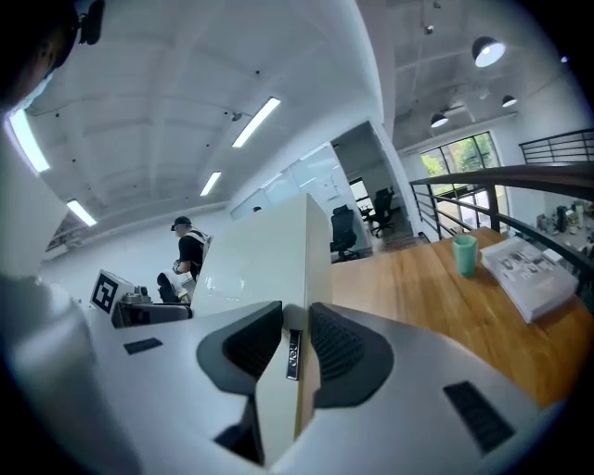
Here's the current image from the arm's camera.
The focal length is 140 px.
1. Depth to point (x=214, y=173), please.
About 285.0 cm.
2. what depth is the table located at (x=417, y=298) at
About 29.8 cm.
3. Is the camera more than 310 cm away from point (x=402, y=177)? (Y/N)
N.
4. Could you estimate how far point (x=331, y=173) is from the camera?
About 270.1 cm.
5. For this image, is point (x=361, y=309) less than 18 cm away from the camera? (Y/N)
N.
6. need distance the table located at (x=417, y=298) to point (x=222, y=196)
About 562.0 cm.
